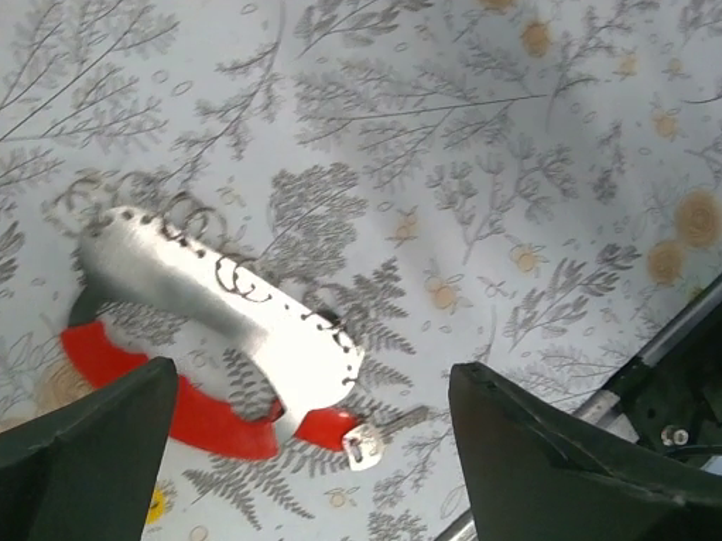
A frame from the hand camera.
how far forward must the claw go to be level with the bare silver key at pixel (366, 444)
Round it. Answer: Roughly 2 inches ahead of the tips.
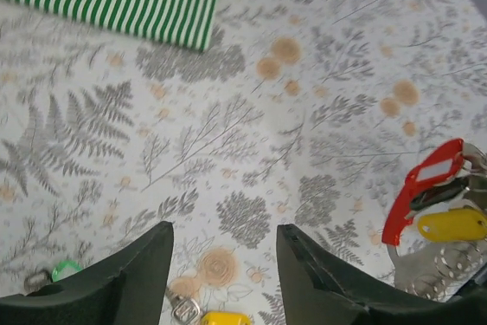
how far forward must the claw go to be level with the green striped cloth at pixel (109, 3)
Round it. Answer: Roughly 13 inches ahead of the tips.
